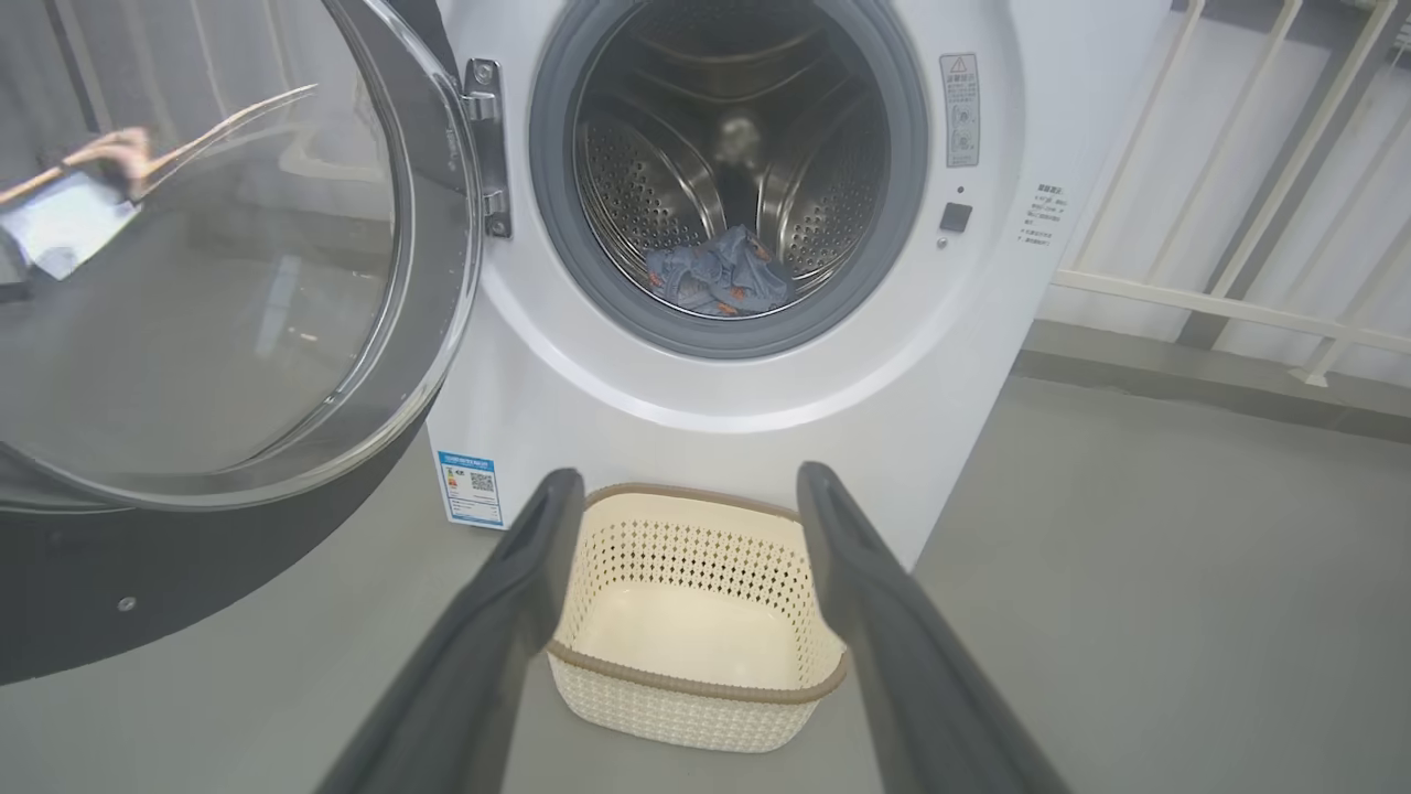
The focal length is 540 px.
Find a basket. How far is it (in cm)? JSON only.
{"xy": [692, 646], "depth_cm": 57.9}
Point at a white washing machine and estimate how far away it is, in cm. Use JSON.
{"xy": [962, 106], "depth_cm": 39.9}
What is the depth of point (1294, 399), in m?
1.243
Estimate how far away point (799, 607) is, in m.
0.585
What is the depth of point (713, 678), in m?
0.547
